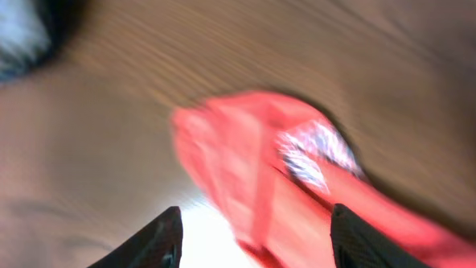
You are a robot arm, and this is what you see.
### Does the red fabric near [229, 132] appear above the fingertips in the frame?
yes

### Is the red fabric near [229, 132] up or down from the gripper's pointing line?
down

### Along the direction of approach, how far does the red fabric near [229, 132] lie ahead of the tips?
220mm

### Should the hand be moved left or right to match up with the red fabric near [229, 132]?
left

